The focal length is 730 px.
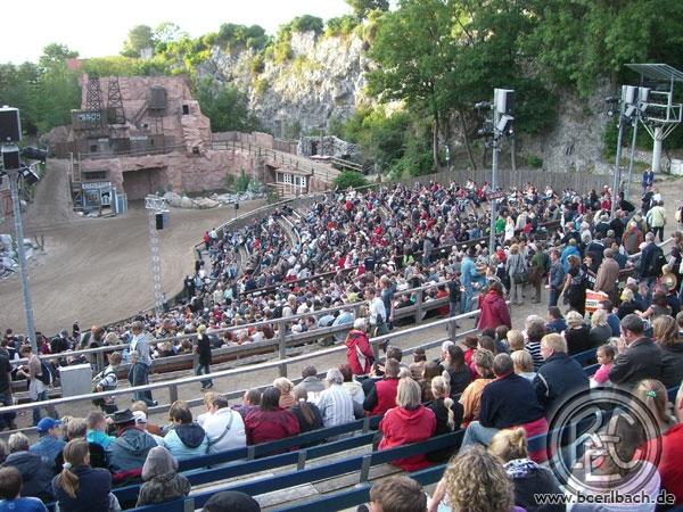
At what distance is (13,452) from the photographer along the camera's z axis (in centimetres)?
642

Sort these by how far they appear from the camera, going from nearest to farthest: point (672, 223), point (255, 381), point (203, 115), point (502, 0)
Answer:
point (255, 381) < point (672, 223) < point (502, 0) < point (203, 115)

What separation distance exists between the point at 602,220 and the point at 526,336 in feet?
32.8

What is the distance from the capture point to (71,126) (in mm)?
61906

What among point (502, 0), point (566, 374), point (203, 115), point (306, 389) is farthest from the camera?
point (203, 115)

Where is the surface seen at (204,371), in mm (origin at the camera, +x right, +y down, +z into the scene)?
(-2349, 1978, 12586)

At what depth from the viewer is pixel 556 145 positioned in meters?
41.3

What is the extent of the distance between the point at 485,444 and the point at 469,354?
9.13 feet

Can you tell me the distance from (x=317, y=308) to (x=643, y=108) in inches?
575

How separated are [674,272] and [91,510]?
9.71 m

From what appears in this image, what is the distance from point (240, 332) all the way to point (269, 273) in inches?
432

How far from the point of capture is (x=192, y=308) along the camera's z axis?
23.8 meters

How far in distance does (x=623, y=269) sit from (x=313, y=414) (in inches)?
337

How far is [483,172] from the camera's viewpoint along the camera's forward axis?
38.9 metres

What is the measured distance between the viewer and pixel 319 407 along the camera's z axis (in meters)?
7.84

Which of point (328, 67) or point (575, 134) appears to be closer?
point (575, 134)

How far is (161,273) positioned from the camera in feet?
121

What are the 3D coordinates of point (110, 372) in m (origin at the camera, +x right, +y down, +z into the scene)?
(-3.54, 1.79, 11.27)

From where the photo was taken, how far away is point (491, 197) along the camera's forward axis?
612 inches

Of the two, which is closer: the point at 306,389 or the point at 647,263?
the point at 306,389

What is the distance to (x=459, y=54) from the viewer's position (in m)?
40.3

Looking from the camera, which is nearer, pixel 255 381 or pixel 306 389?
pixel 306 389

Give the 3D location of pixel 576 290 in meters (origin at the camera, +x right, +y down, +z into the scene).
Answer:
(4.01, 0.59, 12.52)
